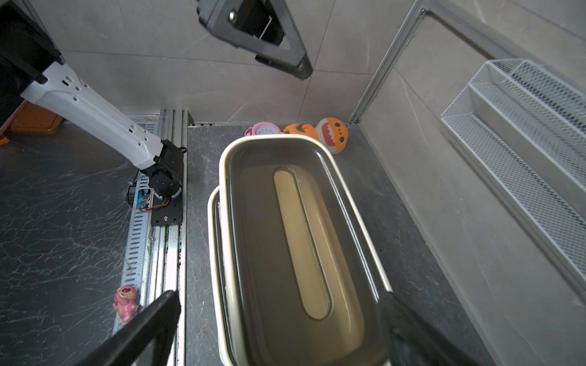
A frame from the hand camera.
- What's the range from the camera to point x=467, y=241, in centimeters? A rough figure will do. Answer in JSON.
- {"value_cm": 57}
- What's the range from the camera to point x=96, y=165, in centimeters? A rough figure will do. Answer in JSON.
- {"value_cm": 56}
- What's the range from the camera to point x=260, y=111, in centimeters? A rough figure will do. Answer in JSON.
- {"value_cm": 82}
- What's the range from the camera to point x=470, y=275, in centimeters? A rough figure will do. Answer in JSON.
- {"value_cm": 57}
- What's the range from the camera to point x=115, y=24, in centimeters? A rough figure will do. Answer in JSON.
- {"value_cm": 52}
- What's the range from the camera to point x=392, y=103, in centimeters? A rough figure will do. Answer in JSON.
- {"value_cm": 77}
